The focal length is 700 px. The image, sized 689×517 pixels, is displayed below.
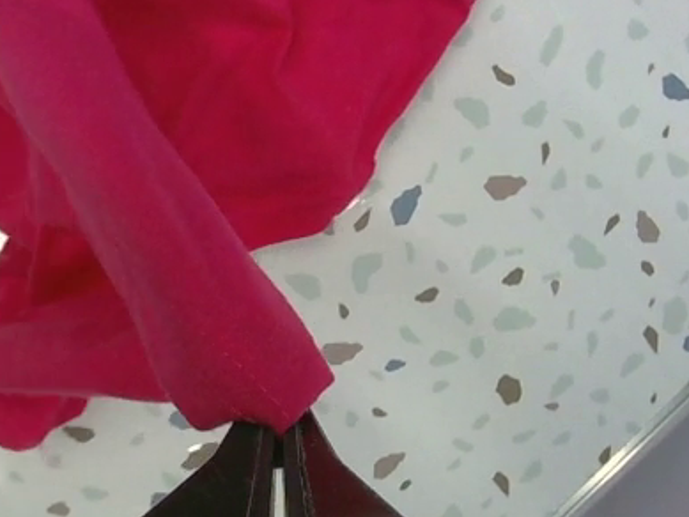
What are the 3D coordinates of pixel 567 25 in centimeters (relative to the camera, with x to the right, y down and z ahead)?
(10.8, -11.3, 36.3)

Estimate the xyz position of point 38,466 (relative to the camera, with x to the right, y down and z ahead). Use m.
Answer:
(-0.156, 0.105, 0.333)

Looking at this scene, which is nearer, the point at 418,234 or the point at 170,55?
the point at 170,55

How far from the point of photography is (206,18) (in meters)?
0.299

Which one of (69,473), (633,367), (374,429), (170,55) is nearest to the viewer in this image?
(170,55)

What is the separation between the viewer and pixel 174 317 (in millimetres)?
154

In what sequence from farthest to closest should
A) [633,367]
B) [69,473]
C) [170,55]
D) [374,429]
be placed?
[633,367] → [374,429] → [69,473] → [170,55]

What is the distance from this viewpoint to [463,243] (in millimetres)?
371

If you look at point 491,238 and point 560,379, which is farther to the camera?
point 560,379

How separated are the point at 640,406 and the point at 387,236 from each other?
0.638 feet

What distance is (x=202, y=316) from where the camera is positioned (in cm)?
14.8

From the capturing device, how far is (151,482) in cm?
35.1

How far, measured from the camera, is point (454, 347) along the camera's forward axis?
1.252 ft

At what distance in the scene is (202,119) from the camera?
1.013 feet

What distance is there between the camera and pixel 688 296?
0.414 metres

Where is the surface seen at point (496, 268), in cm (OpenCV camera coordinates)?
(8.0, 0.6, 37.9)

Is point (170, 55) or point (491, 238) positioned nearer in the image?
point (170, 55)

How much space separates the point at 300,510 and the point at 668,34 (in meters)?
0.367

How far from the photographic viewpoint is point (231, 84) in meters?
0.307

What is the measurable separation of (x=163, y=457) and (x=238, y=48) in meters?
0.204

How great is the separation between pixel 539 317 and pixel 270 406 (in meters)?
0.286

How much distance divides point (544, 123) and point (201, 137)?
0.175 m

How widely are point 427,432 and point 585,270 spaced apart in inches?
4.88
